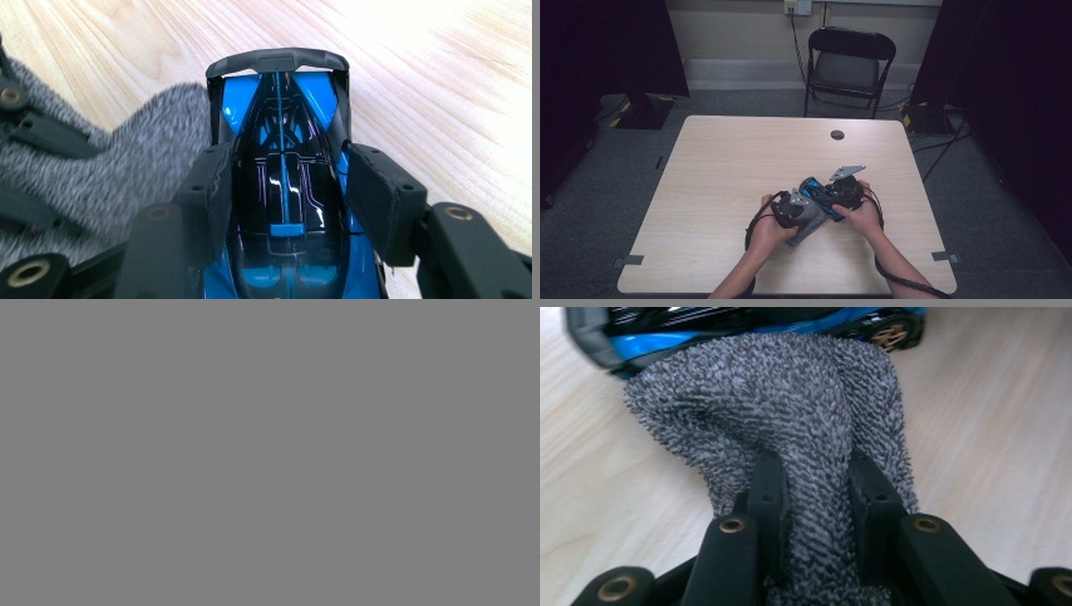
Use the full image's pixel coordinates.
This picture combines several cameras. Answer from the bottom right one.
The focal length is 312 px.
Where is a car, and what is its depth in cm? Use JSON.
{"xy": [751, 309], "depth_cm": 11.7}
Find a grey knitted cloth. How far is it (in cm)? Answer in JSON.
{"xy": [780, 407], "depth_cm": 8.2}
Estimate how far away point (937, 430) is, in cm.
13.2
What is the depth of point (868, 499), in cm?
6.8
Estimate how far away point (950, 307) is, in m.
0.158
